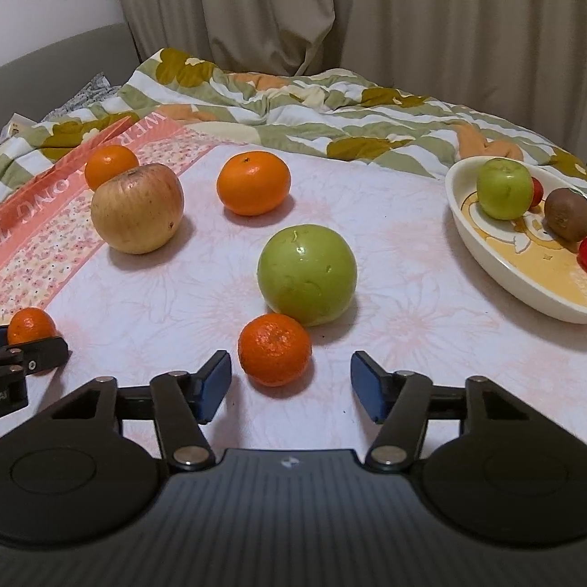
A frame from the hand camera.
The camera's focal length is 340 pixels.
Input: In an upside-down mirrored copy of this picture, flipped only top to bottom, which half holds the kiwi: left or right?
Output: right
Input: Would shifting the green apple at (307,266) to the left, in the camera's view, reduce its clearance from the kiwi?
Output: no
